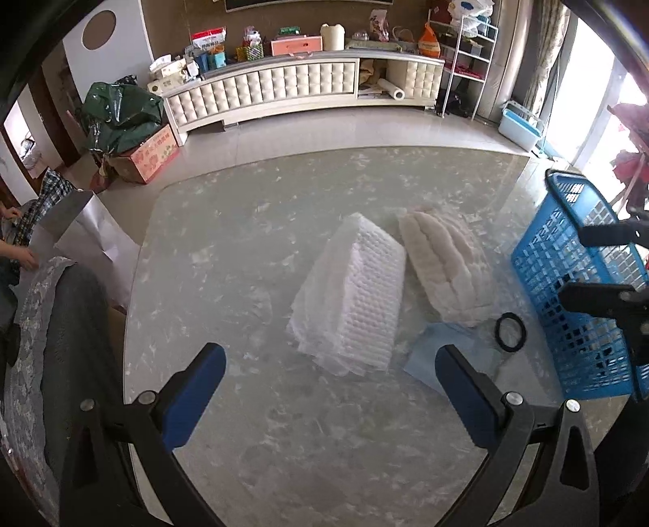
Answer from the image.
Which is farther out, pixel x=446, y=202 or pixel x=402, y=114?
pixel x=402, y=114
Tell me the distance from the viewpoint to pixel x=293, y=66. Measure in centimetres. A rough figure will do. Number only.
96
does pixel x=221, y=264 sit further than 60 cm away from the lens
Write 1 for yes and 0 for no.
0
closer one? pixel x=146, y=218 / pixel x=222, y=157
pixel x=146, y=218
